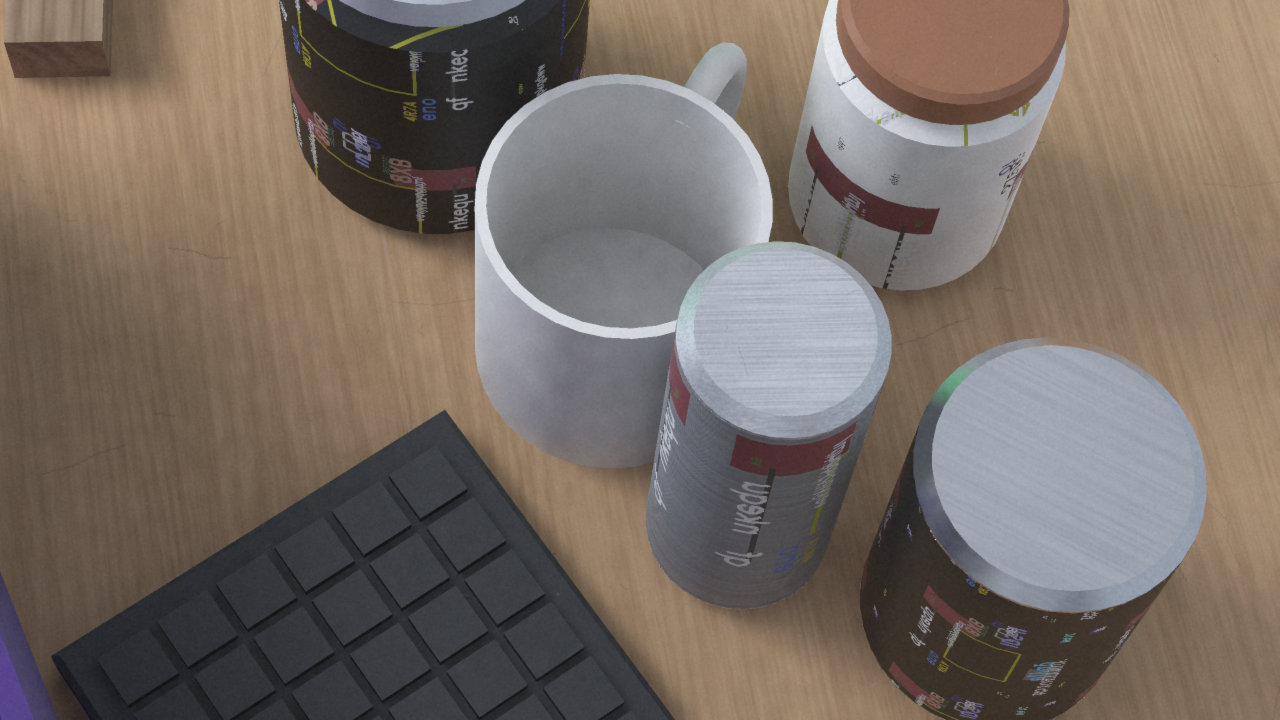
Input: Along the viewing direction, how far away is the surface at (968, 502)? Report lengths in m.
Output: 0.657 m
Input: 0.3 m — is the can located at (763, 421) closer than that to the camera?
Output: no
Input: Let me check the distance from the can located at (763, 421) to the surface at (451, 588). Report lengths in m.
Output: 0.138 m
Input: How far is the mug located at (606, 249) from the surface at (574, 56)? Report lengths in m.
Output: 0.071 m
Input: Please compute the straight-line distance between the surface at (968, 502) and the surface at (384, 57). Report lengths in m.
Output: 0.194 m
